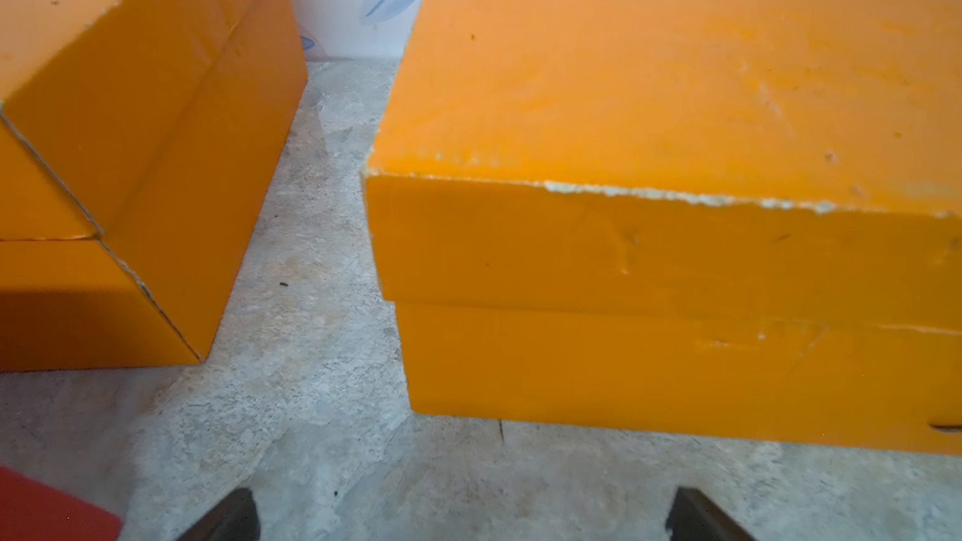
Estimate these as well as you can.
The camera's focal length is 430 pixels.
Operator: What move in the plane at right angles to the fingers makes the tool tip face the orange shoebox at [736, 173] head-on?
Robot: 55mm to the right; 65mm up
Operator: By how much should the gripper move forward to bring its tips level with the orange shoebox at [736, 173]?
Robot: 28mm
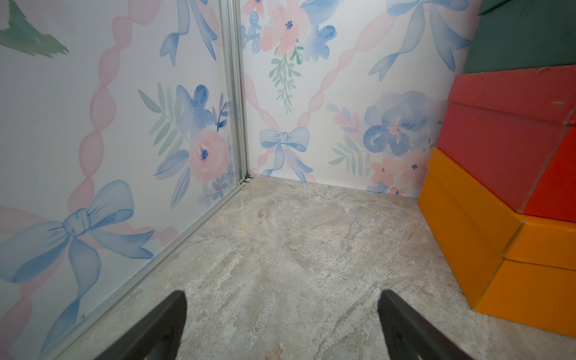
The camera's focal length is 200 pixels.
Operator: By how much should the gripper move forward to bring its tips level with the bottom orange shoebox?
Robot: 82mm
